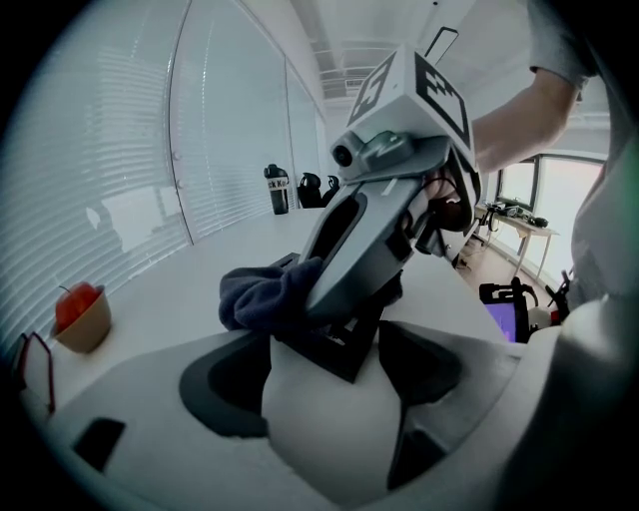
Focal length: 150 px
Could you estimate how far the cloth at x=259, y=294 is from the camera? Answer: 0.094 metres
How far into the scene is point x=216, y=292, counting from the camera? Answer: 0.174 metres
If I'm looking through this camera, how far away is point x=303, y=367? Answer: 0.090 metres
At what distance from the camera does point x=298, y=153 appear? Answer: 1.307 metres
